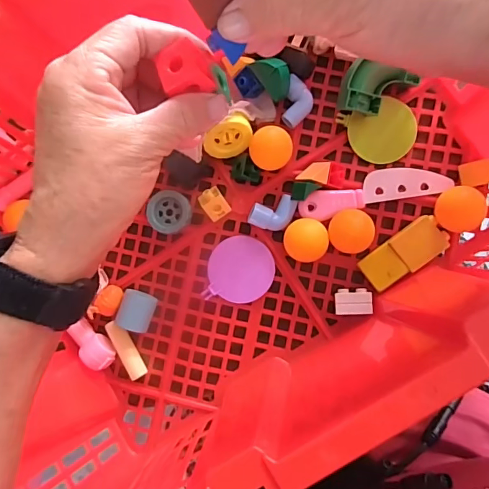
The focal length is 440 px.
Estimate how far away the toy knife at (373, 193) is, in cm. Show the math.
Edge pixels: (298, 213), (449, 178)
Actual size across the line of sight: about 13.2 cm
Size in pixels = sqrt((449 - 298)^2 + (213 - 178)^2) = 155 px
Distance from the camera = focal length * actual size / size in pixels = 440 * 13.2 / 155 = 37.5 cm
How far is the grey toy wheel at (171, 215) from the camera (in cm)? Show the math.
Edge pixels: (145, 212), (192, 212)
Actual size across the line of sight: about 4.2 cm
Size in pixels = 192 - 145 = 47 px
Distance from the camera = focal length * actual size / size in pixels = 440 * 4.2 / 47 = 39.3 cm
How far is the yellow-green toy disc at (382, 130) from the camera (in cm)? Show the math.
Edge pixels: (349, 145), (416, 118)
Actual size across the line of sight: about 6.4 cm
Size in pixels = sqrt((416 - 349)^2 + (145 - 118)^2) = 72 px
Distance from the camera = focal length * actual size / size in pixels = 440 * 6.4 / 72 = 39.1 cm
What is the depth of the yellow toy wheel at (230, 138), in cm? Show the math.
Edge pixels: (206, 153), (248, 118)
Actual size across the line of sight: about 4.7 cm
Size in pixels = sqrt((248 - 206)^2 + (153 - 118)^2) = 55 px
Distance from the camera = focal length * actual size / size in pixels = 440 * 4.7 / 55 = 37.6 cm
